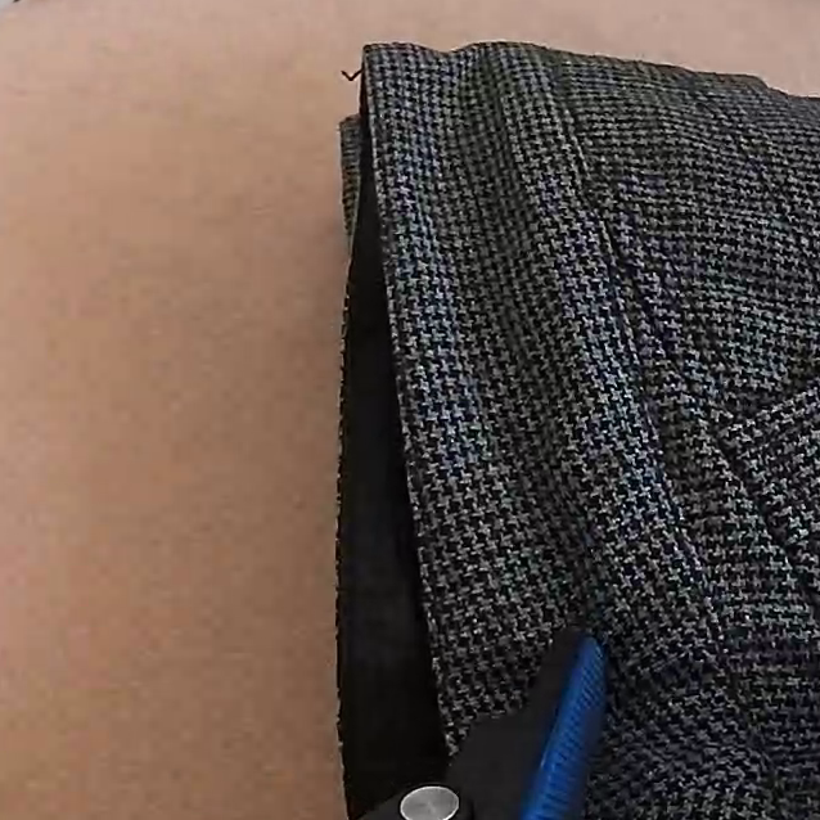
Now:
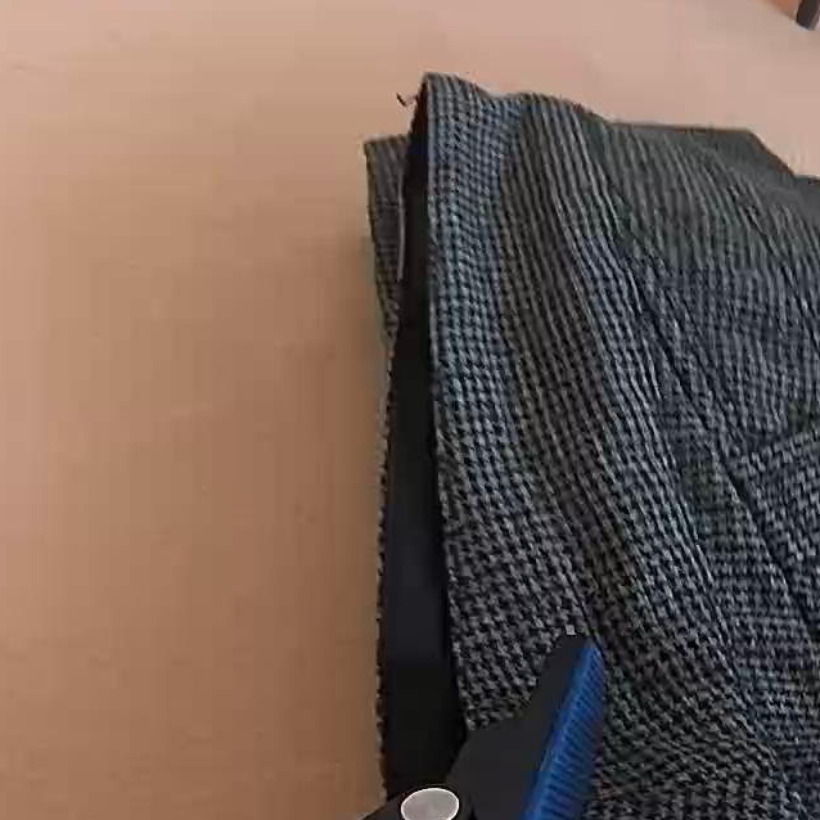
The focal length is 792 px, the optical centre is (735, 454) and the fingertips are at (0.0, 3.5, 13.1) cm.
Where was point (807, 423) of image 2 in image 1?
[812, 378]
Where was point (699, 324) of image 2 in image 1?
[683, 275]
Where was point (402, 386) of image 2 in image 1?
[360, 379]
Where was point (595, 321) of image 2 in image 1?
[563, 284]
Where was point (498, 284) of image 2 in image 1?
[461, 253]
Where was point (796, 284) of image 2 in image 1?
[795, 220]
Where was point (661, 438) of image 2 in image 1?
[640, 411]
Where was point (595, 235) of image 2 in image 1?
[561, 185]
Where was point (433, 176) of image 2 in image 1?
[380, 148]
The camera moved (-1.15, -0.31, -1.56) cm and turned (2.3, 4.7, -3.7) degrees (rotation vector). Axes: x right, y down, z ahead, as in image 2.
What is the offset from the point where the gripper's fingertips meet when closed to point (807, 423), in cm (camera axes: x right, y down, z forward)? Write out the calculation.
Match in image 1: (812, 378)
Lens distortion: small
With the camera's turn undone = (812, 378) rotated by (-2.3, -4.7, 3.7) degrees = (750, 413)
Shift in x = 750 - 807 = -57 px
Pixels from centre = 750 - 735 = 15 px
Depth = (focal length · move right - pixels from centre · move ahead) / shift = (792 · (-1.15) - 15 · (-1.56)) / (-57) = (-910.8 - (-23.4)) / (-57) = -887.4 / (-57) = 15.6 cm
Right of the camera = (x - centre x) · depth / focal length = (807 - 735) · 15.6 / 792 = 1.4 cm
Down from the camera = (y - centre y) · depth / focal length = (423 - 454) · 15.6 / 792 = -0.6 cm
Offset = (right, down, depth) - fingertips = (1.4, -0.6, 15.6) - (0.0, 3.5, 13.1) = (1.4, -4.1, 2.5) cm
Between the fingers? no
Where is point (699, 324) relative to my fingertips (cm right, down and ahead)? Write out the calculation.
Match in image 1: (683, 275)
Lens distortion: small
With the camera's turn undone = (683, 275) rotated by (-2.3, -4.7, 3.7) degrees = (629, 302)
Shift in x = 629 - 699 = -70 px
Pixels from centre = 629 - 735 = -106 px
Depth = (focal length · move right - pixels from centre · move ahead) / shift = (792 · (-1.15) - (-106) · (-1.56)) / (-70) = (-910.8 - 165.36) / (-70) = -1076.16 / (-70) = 15.4 cm
Right of the camera = (x - centre x) · depth / focal length = (699 - 735) · 15.4 / 792 = -0.7 cm
Down from the camera = (y - centre y) · depth / focal length = (324 - 454) · 15.4 / 792 = -2.5 cm
Offset = (right, down, depth) - fingertips = (-0.7, -2.5, 15.4) - (0.0, 3.5, 13.1) = (-0.7, -6.0, 2.3) cm
Between the fingers? no
